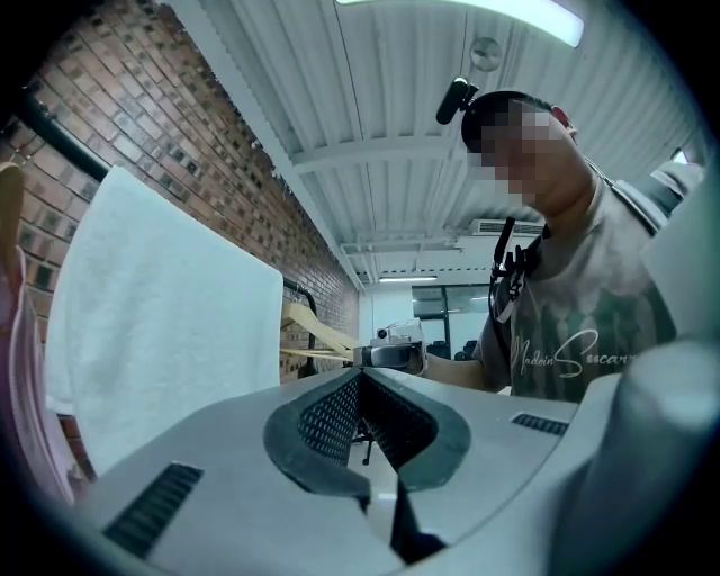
* **Distance (the surface at (x=306, y=342), the surface at (x=352, y=182)) (m):** 1.70
* **point-to-point distance the surface at (x=278, y=359)–the surface at (x=318, y=311) (m):** 1.40
* **real distance the surface at (x=307, y=144) to the surface at (x=352, y=230) (m):** 1.44
* **the surface at (x=352, y=230) range from camera (m):** 2.56
* **farther of the surface at (x=352, y=182) and the surface at (x=278, y=359):** surface at (x=352, y=182)
* **less depth (the surface at (x=318, y=311) vs the surface at (x=464, y=227)):** surface at (x=318, y=311)
* **viewer distance to the surface at (x=306, y=342) (m):** 1.43
